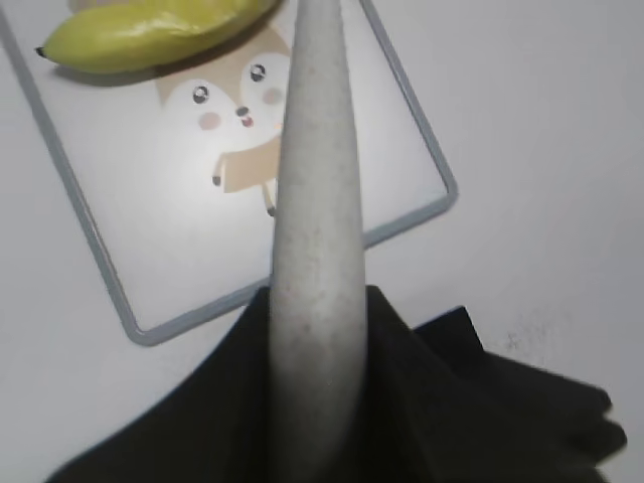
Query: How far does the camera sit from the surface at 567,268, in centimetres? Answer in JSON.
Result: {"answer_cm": 33.4}
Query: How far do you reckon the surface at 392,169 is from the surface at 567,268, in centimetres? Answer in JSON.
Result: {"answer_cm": 13.5}
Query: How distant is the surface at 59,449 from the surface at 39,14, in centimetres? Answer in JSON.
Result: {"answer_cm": 26.3}
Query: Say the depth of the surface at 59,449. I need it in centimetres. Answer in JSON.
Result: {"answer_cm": 28.7}
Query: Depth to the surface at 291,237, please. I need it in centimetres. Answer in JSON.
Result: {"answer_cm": 8.9}
